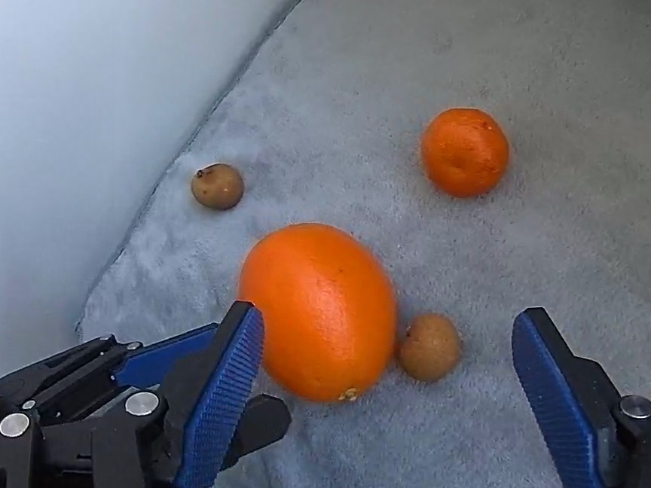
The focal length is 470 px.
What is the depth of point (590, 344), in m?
0.161
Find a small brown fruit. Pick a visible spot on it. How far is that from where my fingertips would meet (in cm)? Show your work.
Where the fingertips would meet: pixel (387, 321), depth ≈ 12.9 cm
Small brown fruit: pixel (427, 352), depth ≈ 17.2 cm
Ahead = object depth - fingertip depth = 17.2 - 12.9 = 4.3 cm
Right of the fingertips ≈ 1.6 cm
Down from the fingertips ≈ 2.5 cm
Straight-line distance = √(ahead² + right² + down²) = √(4.3² + 1.6² + 2.5²) = 5.2 cm
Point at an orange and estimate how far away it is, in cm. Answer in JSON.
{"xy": [323, 294], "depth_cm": 16.5}
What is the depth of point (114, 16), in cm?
23.1
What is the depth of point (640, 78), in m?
0.180
